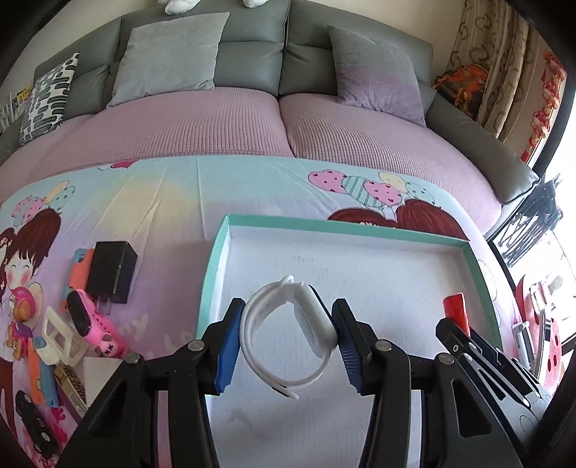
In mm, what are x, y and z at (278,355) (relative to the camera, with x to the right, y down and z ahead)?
(-6, 79, 149)

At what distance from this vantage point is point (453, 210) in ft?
1.001

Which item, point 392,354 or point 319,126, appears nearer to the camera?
point 392,354

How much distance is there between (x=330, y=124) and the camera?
44.8 cm

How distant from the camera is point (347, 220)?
242 millimetres

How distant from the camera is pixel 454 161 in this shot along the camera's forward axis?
50.0 cm

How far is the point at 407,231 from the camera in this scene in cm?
20.3

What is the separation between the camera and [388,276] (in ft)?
0.663

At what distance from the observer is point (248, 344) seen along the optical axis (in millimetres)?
96

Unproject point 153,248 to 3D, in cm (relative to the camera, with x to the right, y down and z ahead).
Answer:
(-13.0, 0.1, 18.8)

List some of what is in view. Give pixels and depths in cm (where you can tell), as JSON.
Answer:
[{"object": "black plug adapter", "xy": [112, 272], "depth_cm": 14.2}, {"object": "white wristband watch", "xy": [288, 333], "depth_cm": 16.0}, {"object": "pink watch", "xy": [92, 326]}, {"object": "teal-rimmed tray", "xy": [212, 274], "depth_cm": 15.5}]

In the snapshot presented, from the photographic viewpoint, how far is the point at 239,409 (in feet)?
0.399

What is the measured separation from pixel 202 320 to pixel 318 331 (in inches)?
3.14

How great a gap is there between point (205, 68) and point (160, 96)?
0.173m

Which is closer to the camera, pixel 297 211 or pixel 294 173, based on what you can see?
pixel 297 211

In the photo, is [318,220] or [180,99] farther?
[180,99]

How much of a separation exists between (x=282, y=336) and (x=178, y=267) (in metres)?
0.109

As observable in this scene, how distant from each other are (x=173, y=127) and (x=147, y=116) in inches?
5.30
